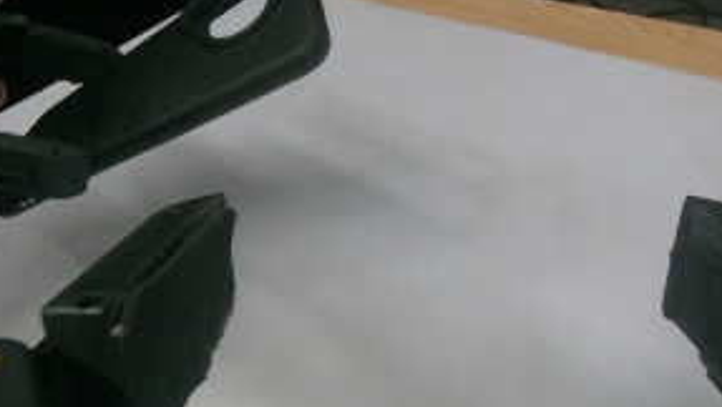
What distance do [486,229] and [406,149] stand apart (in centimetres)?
8.6

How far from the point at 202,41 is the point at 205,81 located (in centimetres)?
3.0

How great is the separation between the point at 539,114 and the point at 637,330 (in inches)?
6.39

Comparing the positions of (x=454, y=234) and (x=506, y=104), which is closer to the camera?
(x=454, y=234)

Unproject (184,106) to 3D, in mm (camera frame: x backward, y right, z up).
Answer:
(-209, -66, 36)

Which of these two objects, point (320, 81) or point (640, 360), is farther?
point (320, 81)

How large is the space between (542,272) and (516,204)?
47 mm

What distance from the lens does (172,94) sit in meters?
0.22

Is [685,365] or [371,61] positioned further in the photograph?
[371,61]

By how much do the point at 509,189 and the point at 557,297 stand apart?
0.08 meters

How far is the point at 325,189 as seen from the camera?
34.0 cm

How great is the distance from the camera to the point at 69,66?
0.905 feet

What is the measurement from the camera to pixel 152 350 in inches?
2.78

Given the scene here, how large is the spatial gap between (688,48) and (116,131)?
39.8 cm

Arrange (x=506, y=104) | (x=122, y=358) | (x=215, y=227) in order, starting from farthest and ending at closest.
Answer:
(x=506, y=104), (x=215, y=227), (x=122, y=358)

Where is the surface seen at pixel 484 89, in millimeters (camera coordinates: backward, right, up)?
(-380, 87, 81)

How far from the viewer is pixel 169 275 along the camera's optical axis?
0.07 metres

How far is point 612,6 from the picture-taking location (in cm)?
159.4

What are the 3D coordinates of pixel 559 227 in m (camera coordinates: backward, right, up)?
(-0.283, 0.105, -0.013)

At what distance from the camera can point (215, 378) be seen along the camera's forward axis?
264 mm

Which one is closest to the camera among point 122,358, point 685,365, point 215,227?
point 122,358

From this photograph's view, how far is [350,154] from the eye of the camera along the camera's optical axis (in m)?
0.36

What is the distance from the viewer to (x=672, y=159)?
298 mm
